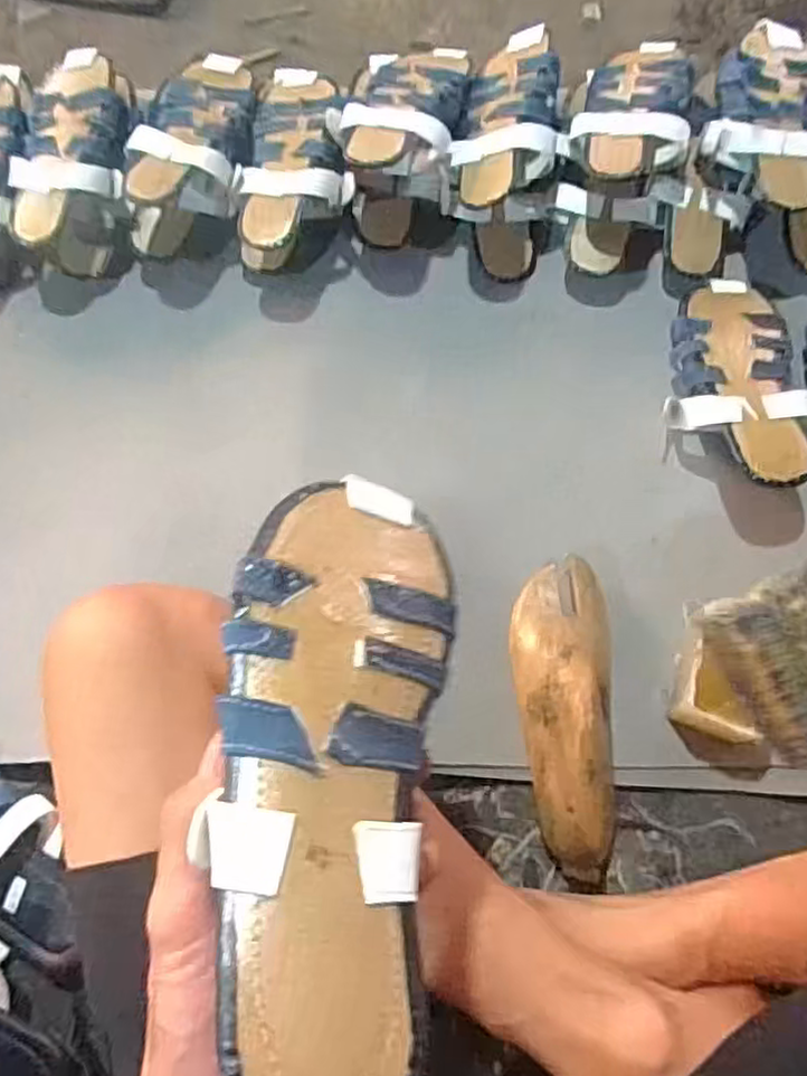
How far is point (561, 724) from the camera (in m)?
0.518
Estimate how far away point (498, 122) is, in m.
0.669
